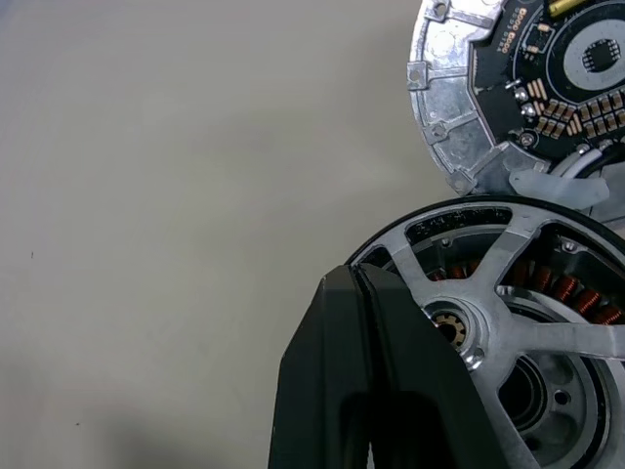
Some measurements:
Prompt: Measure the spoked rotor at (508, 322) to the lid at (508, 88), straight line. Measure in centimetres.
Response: It comes to 6.7 centimetres.

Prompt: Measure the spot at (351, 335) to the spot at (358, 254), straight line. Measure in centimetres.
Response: It comes to 5.1 centimetres.

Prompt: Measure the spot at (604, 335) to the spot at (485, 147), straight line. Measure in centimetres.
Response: It comes to 5.9 centimetres.

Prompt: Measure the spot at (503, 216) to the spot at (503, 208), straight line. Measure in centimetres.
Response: It comes to 0.2 centimetres.

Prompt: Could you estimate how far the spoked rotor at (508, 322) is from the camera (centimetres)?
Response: I'd say 8.6 centimetres.

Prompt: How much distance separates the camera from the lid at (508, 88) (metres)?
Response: About 0.109 metres.

